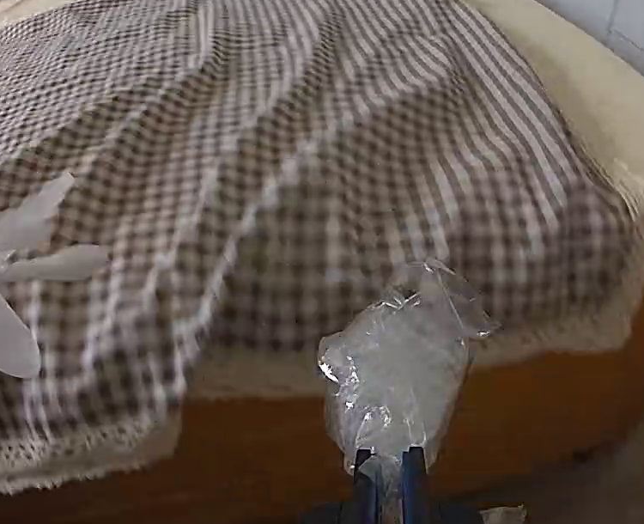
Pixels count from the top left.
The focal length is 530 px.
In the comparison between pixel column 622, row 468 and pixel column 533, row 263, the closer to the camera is pixel column 533, row 263.
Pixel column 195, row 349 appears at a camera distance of 25.7 cm.
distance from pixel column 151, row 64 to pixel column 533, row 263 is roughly 43.0 cm
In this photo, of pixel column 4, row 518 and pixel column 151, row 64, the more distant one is pixel column 151, row 64.
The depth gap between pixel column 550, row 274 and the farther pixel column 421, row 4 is 27.1 cm.
